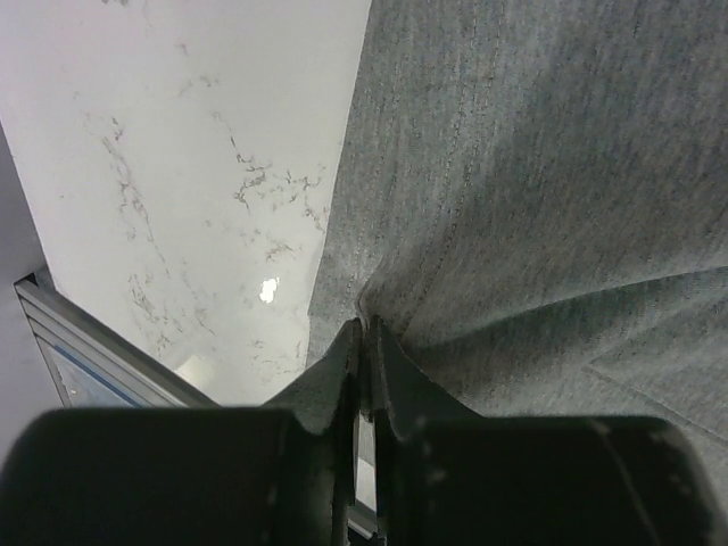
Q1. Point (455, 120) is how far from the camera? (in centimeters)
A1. Approximately 13 cm.

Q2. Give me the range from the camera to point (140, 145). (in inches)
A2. Approximately 8 in.

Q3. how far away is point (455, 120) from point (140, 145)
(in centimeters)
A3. Approximately 15 cm.

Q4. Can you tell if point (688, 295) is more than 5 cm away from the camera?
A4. Yes.

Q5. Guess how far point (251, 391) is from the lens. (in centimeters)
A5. Approximately 29 cm.

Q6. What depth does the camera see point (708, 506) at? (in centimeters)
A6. Approximately 3 cm.

